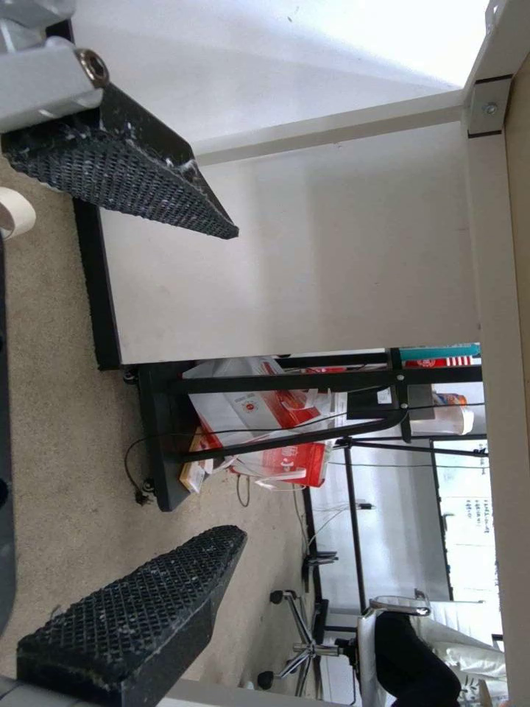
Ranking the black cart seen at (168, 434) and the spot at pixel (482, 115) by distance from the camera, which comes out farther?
The black cart seen at (168, 434).
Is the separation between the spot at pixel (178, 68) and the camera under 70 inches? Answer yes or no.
Yes.
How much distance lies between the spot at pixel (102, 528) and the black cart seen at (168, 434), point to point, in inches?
About 10.2 inches.
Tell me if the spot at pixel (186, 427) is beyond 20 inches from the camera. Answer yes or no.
Yes.
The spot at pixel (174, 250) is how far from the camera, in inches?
About 33.3 inches.
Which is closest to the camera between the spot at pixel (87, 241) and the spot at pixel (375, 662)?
The spot at pixel (87, 241).
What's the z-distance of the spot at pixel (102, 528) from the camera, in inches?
About 34.5 inches.
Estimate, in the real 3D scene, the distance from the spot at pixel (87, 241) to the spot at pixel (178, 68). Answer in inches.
About 17.2 inches.
